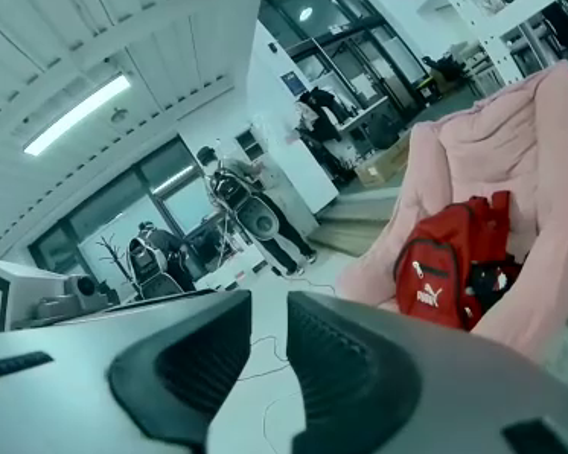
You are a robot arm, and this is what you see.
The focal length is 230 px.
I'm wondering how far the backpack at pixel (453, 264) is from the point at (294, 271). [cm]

about 223.8 cm

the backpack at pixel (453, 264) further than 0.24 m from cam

yep

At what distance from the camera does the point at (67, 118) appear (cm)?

about 134.9 cm

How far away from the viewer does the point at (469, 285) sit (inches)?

about 16.6 in

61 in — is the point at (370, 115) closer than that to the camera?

nope

